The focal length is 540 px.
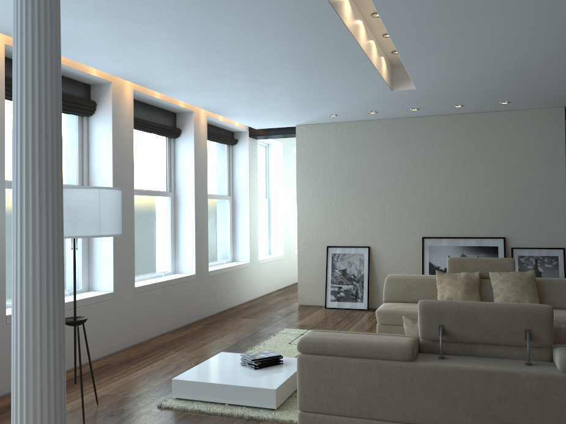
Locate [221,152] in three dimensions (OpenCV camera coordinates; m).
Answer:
(-1.06, -1.04, 9.42)

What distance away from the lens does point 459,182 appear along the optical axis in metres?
8.13

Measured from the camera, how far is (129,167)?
6.31 m

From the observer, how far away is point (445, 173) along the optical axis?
323 inches

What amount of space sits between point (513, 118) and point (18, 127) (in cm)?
744

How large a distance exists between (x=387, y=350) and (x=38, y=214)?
227cm

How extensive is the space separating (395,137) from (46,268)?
718cm

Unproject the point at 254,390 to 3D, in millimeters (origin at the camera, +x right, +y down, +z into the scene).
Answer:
(-220, 1370, 4170)

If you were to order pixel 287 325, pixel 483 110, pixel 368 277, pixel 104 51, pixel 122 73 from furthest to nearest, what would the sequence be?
pixel 368 277 → pixel 483 110 → pixel 287 325 → pixel 122 73 → pixel 104 51

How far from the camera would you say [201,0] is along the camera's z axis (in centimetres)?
374

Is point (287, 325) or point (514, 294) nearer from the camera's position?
point (514, 294)

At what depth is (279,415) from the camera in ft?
13.2

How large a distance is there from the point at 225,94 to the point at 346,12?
266cm

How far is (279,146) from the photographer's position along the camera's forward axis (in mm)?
11300

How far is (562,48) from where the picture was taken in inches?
194

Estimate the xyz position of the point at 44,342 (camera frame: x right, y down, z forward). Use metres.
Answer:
(-0.82, 0.45, 1.89)

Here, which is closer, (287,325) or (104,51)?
(104,51)

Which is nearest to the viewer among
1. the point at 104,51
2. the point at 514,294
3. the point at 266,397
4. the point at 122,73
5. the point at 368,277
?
the point at 266,397

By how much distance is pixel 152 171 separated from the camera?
742 centimetres

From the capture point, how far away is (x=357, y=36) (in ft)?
15.3

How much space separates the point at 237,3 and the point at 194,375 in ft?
9.62

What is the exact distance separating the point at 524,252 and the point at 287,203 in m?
5.09

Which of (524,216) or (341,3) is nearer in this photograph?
(341,3)
